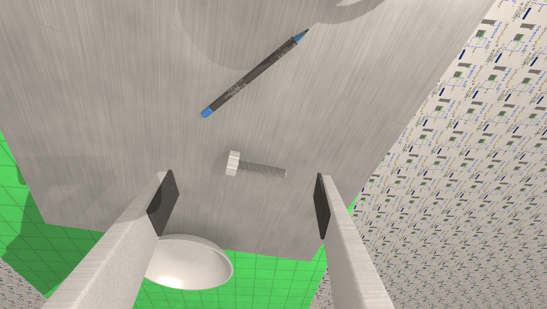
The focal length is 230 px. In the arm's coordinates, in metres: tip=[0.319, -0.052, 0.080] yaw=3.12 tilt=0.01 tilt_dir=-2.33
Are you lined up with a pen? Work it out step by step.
Pen: pixel (253, 73)
Where the gripper would land: (259, 74)
Error right in the image: about -0.005 m
Error up in the image: about 0.003 m
Image right, in the arm's axes = (cos(yaw), sin(yaw)) = (cos(3.12), sin(3.12)) = (-1.000, 0.022)
Image up, in the arm's axes = (-sin(yaw), cos(yaw)) = (-0.022, -1.000)
Move = error right * image right + error up * image up = -0.005 * (-1.000, 0.022) + 0.003 * (-0.022, -1.000) = (0.005, -0.003) m
Goal = tip + move = (0.319, -0.052) + (0.005, -0.003) = (0.324, -0.055) m
Distance to move = sqrt(0.005^2 + (-0.003)^2) = 0.006 m
Lined up (within 0.02 m)? 0.006 < 0.02, so yes
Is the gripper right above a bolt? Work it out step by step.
Bolt: pixel (251, 167)
Where the gripper would land: (259, 74)
Error right in the image: about -0.009 m
Error up in the image: about -0.099 m
Image right, in the arm's axes = (cos(yaw), sin(yaw)) = (cos(3.12), sin(3.12)) = (-1.000, 0.022)
Image up, in the arm's axes = (-sin(yaw), cos(yaw)) = (-0.022, -1.000)
Move = error right * image right + error up * image up = -0.009 * (-1.000, 0.022) + (-0.099) * (-0.022, -1.000) = (0.011, 0.099) m
Goal = tip + move = (0.319, -0.052) + (0.011, 0.099) = (0.330, 0.047) m
Distance to move = sqrt(0.011^2 + 0.099^2) = 0.100 m
Lined up (within 0.02 m)? 0.100 >= 0.02, so no
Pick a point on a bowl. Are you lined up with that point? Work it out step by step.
Bowl: pixel (188, 263)
Where the gripper would land: (259, 74)
Error right in the image: about -0.129 m
Error up in the image: about -0.340 m
Image right, in the arm's axes = (cos(yaw), sin(yaw)) = (cos(3.12), sin(3.12)) = (-1.000, 0.022)
Image up, in the arm's axes = (-sin(yaw), cos(yaw)) = (-0.022, -1.000)
Move = error right * image right + error up * image up = -0.129 * (-1.000, 0.022) + (-0.340) * (-0.022, -1.000) = (0.136, 0.337) m
Goal = tip + move = (0.319, -0.052) + (0.136, 0.337) = (0.455, 0.285) m
Distance to move = sqrt(0.136^2 + 0.337^2) = 0.363 m
Lined up (within 0.02 m)? 0.363 >= 0.02, so no
